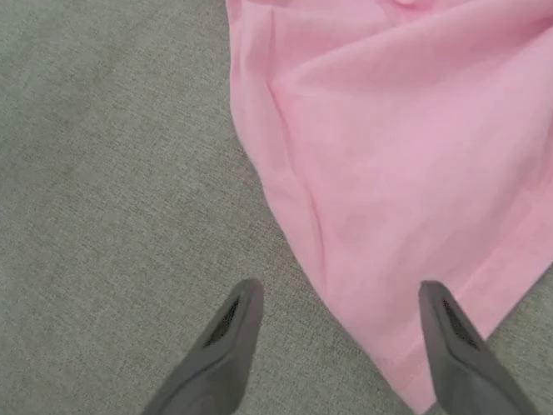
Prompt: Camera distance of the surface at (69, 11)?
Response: Maybe 0.295 m.

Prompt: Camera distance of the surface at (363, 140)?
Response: Maybe 0.182 m.

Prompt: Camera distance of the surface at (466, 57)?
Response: Maybe 0.191 m.

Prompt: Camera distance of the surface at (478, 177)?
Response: Maybe 0.156 m.

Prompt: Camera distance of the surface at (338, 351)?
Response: Maybe 0.145 m.

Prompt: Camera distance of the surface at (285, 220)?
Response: Maybe 0.174 m.

